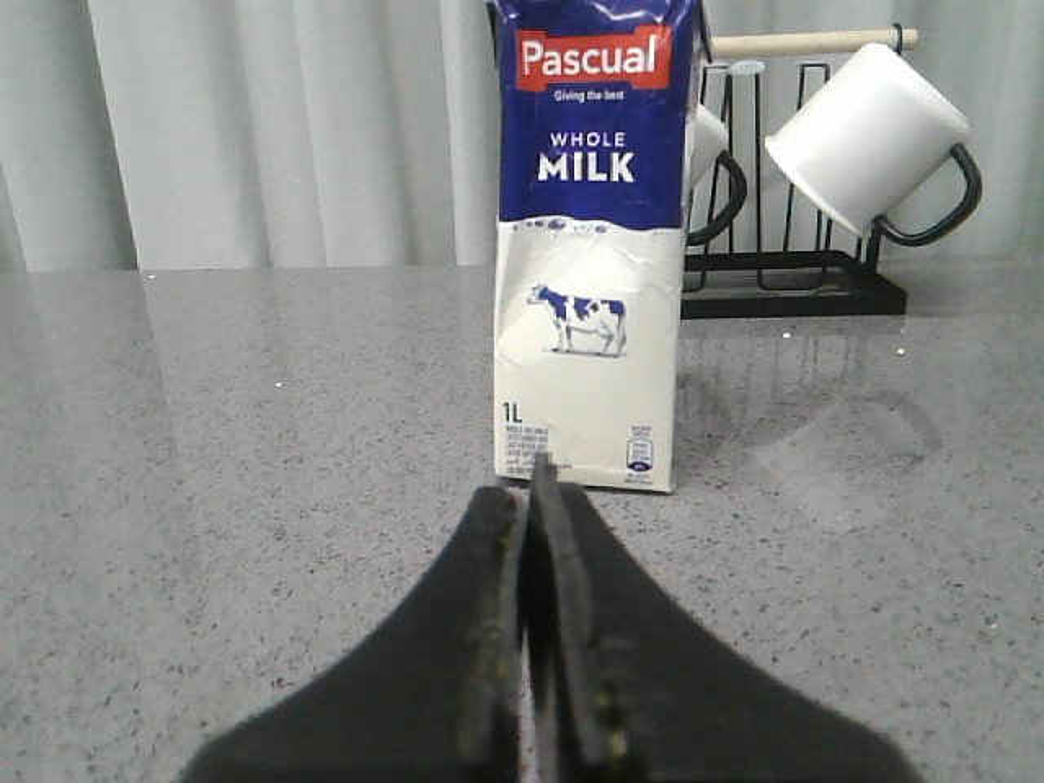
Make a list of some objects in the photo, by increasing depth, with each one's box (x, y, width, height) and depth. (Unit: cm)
- blue white milk carton: [491, 0, 215, 491]; 28.3 cm
- white mug: [765, 44, 217, 201]; 47.3 cm
- white mug: [683, 104, 64, 141]; 48.4 cm
- black metal dish rack: [680, 60, 227, 260]; 58.9 cm

